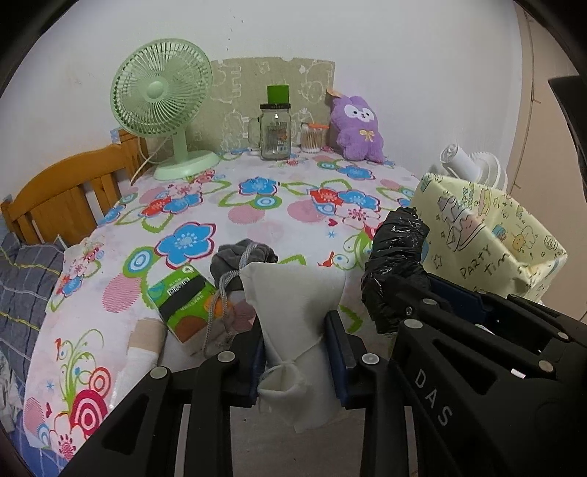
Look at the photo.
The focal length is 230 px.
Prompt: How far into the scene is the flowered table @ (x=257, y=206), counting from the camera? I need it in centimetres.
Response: 34 centimetres.

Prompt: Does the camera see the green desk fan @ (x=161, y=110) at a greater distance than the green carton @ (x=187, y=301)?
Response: Yes.

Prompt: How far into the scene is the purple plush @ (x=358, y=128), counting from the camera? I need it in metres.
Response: 0.51 metres.

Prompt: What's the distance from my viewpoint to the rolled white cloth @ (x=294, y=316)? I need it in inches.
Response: 4 inches.

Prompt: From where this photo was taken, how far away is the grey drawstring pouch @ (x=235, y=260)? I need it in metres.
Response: 0.20 metres.

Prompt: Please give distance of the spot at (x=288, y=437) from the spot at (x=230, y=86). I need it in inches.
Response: 28 inches.

